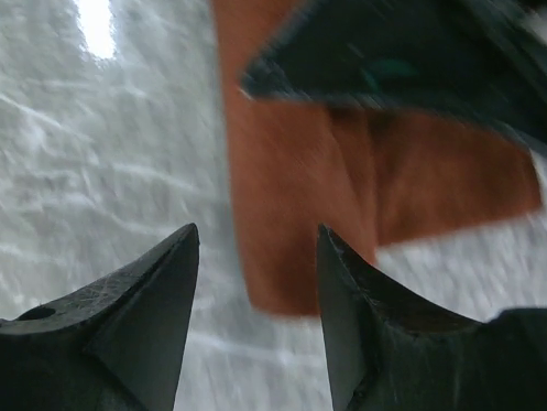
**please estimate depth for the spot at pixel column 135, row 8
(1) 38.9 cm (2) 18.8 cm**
(2) 18.8 cm

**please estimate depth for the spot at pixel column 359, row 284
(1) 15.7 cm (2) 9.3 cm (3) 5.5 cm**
(2) 9.3 cm

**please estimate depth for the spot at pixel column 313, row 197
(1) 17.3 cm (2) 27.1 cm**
(1) 17.3 cm

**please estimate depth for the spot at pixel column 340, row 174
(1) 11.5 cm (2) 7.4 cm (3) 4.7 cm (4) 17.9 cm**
(4) 17.9 cm

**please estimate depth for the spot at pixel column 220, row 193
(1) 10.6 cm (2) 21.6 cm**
(2) 21.6 cm

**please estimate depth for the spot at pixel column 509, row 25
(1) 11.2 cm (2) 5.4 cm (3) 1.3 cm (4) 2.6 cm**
(1) 11.2 cm

